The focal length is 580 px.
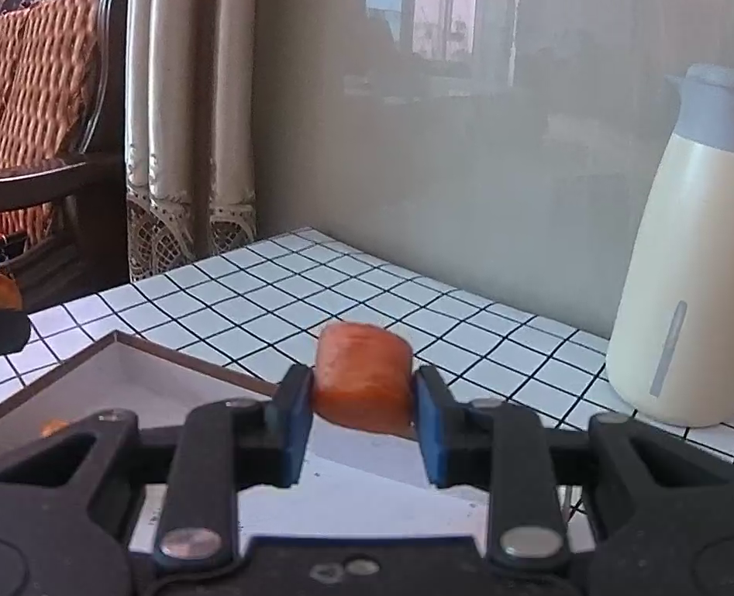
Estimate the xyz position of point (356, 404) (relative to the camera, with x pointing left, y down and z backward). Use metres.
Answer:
(0.003, 0.025, -0.137)

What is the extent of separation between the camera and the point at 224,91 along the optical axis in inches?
27.77

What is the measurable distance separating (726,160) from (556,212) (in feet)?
0.742

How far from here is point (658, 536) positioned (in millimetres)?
57

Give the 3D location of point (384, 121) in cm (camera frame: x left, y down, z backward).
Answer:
(-2.1, -20.8, -66.2)

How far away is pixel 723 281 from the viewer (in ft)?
1.178

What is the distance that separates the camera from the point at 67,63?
852 millimetres

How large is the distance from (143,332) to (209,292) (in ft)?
0.328

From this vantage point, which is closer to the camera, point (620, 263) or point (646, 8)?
point (646, 8)

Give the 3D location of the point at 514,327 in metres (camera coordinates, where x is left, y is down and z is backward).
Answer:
(-0.144, 0.030, -0.554)

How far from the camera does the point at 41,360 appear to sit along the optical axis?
440 mm

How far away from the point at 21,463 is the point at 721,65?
540 millimetres

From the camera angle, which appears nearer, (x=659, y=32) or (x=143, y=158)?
(x=659, y=32)

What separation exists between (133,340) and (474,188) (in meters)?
0.385

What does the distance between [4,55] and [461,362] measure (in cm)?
134.3

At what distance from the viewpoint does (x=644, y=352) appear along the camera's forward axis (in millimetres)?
413

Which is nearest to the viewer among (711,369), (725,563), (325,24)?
(725,563)

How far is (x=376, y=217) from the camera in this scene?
2.334 feet

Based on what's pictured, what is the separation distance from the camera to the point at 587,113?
1.657 feet

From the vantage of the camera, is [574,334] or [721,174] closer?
[721,174]

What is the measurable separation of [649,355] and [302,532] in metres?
0.285

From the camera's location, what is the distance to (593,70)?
487 mm

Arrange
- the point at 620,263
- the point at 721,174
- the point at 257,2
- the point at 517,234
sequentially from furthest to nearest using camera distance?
the point at 257,2 → the point at 517,234 → the point at 620,263 → the point at 721,174
